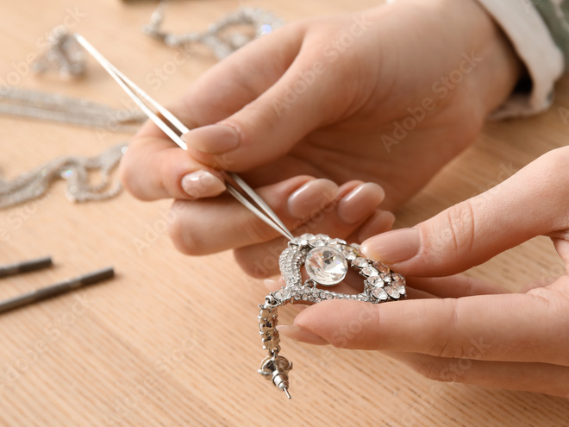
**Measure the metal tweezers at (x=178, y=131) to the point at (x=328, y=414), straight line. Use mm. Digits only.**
107

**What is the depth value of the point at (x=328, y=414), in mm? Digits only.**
291

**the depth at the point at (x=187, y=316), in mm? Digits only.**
319

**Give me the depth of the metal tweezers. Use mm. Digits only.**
332

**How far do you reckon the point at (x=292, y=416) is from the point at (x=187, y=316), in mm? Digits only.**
52

